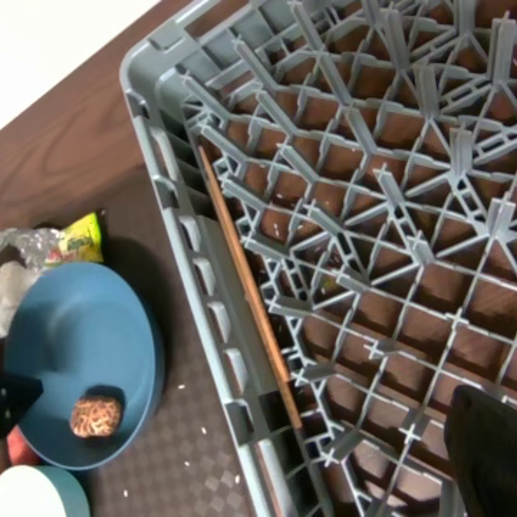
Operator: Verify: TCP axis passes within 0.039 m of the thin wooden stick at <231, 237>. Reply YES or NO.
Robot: NO
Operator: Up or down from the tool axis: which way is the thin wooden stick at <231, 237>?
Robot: down
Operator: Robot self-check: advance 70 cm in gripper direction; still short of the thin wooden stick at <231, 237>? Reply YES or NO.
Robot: NO
